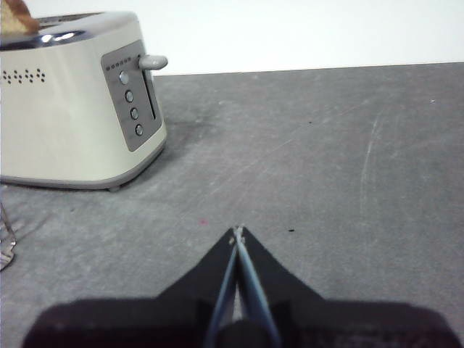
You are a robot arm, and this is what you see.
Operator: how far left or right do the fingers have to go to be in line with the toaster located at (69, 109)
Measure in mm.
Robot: left: 170 millimeters
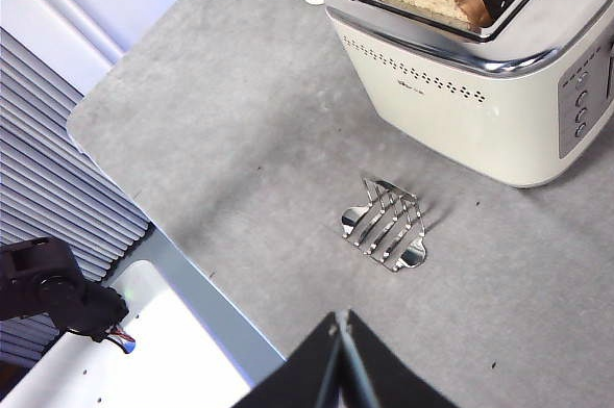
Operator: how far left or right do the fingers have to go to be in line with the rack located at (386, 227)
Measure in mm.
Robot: right: 49 millimeters
